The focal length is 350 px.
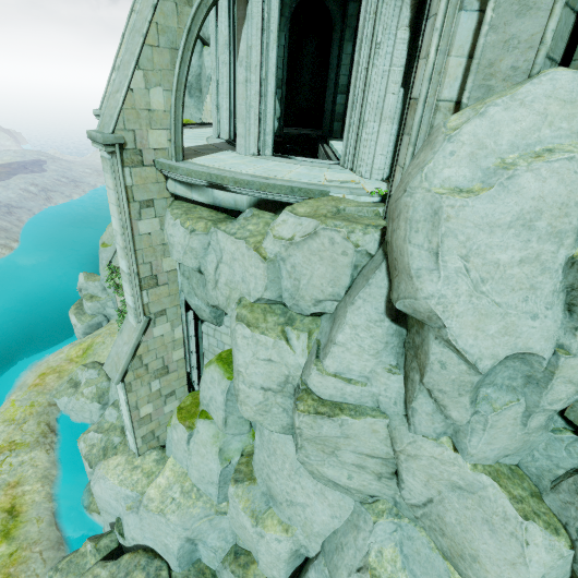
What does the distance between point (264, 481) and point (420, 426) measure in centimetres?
527

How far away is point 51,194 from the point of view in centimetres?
5189

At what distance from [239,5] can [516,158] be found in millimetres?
8875

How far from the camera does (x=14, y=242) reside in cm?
3841

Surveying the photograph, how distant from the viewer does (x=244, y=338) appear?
6.59 meters

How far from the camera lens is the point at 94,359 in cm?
2260

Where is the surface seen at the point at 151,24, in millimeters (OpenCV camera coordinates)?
(-2892, -5553, 7212)

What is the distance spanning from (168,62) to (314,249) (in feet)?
18.9

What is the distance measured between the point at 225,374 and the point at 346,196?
524cm

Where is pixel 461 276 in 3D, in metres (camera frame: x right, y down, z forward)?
(1.69, -0.12, 3.41)

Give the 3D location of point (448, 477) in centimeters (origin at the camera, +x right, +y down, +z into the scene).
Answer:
(219, 257, 482)

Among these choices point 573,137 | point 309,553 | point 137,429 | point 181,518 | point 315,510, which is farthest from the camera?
point 137,429

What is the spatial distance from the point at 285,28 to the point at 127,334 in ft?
44.7

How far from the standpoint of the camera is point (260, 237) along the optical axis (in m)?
6.82

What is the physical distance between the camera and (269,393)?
6.87 metres

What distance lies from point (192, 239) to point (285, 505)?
21.1 feet

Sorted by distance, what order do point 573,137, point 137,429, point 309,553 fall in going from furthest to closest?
point 137,429 > point 309,553 > point 573,137

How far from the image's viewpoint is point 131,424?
1123 cm

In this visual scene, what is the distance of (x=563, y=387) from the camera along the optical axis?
3.70 m

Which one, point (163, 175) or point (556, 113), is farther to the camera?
point (163, 175)

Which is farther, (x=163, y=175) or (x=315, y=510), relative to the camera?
(x=163, y=175)

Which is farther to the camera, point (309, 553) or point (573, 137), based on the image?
point (309, 553)

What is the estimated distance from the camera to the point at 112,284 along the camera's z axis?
54.3 ft
